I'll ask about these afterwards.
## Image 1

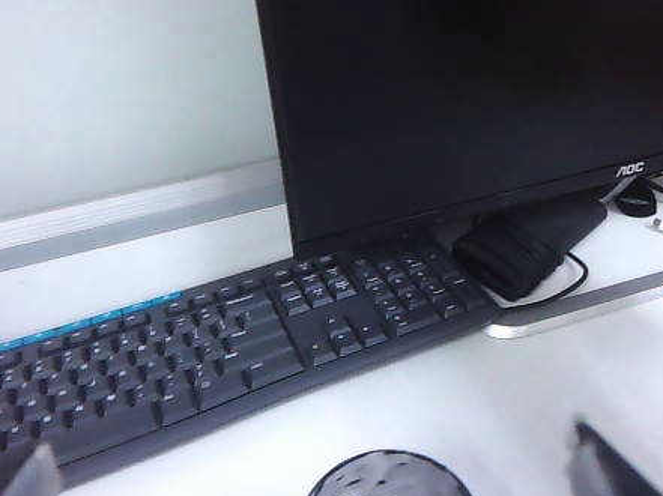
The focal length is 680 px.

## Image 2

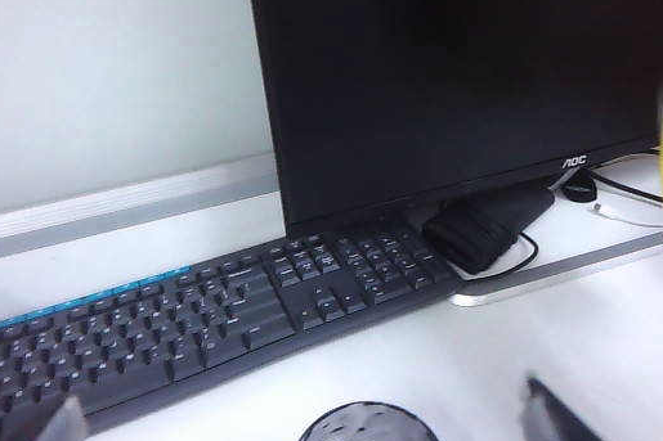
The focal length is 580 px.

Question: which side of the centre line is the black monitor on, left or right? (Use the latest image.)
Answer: right

